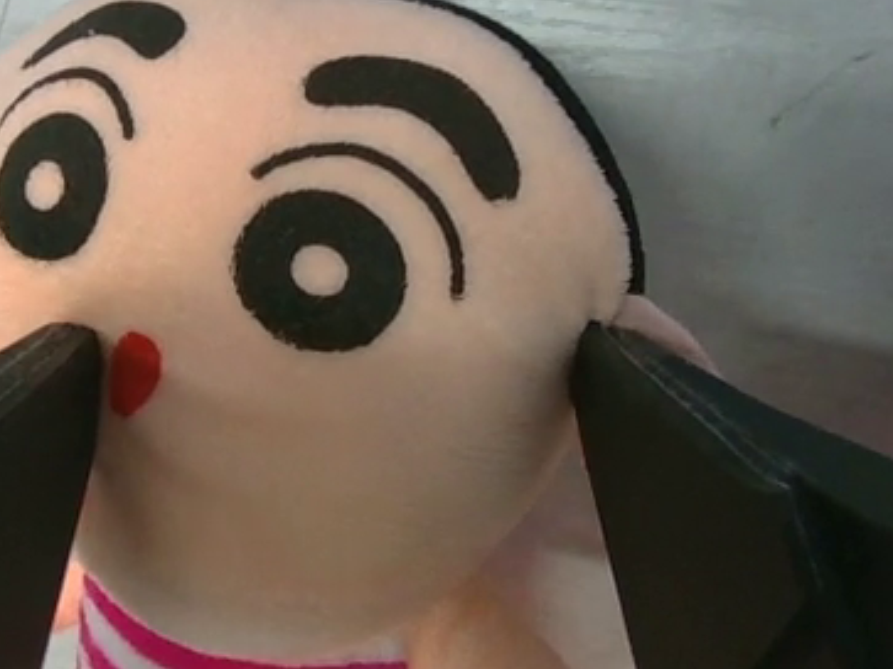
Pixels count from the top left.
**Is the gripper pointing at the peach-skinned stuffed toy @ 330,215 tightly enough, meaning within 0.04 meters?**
yes

